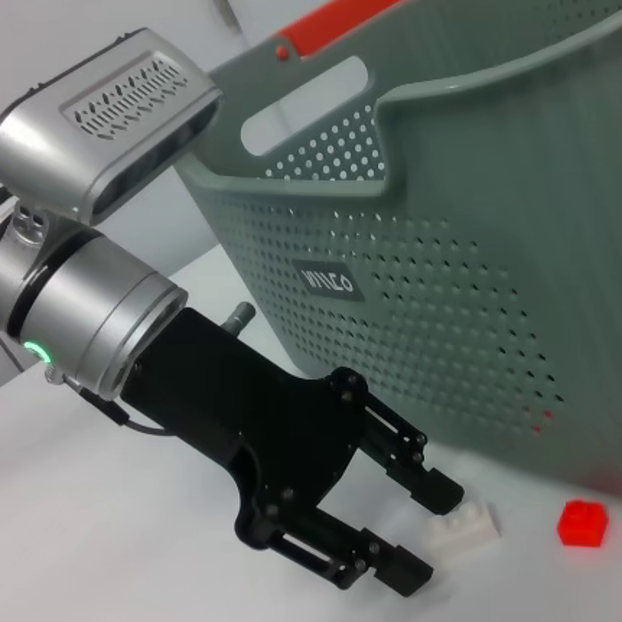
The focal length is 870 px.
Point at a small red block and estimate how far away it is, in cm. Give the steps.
Location: (585, 520)
Edges: (557, 523), (606, 523)
Size in pixels = 606 - 557 = 49 px
Physical size ≈ 1.9 cm
Distance from the camera = focal length · physical size / size in pixels = 870 · 1.9 / 49 = 33.7 cm
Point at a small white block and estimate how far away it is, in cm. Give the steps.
Location: (465, 531)
Edges: (426, 547), (491, 519)
Size in pixels = √((491 - 426)² + (547 - 519)²) = 71 px
Physical size ≈ 3.2 cm
Distance from the camera = focal length · physical size / size in pixels = 870 · 3.2 / 71 = 39.2 cm
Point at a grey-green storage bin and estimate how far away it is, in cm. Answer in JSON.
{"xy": [562, 228], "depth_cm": 29.1}
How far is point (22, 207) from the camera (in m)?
0.331
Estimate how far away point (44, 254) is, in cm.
33.0
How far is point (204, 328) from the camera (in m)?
0.349
